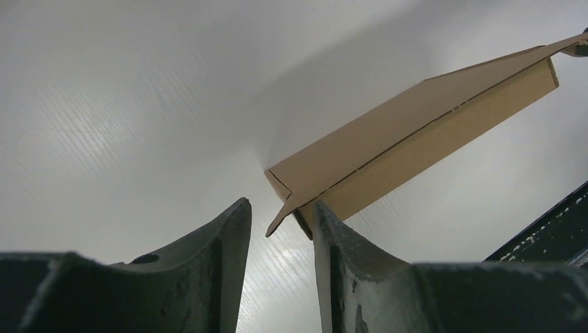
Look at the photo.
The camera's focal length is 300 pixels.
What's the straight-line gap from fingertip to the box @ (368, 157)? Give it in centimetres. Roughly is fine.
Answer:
6
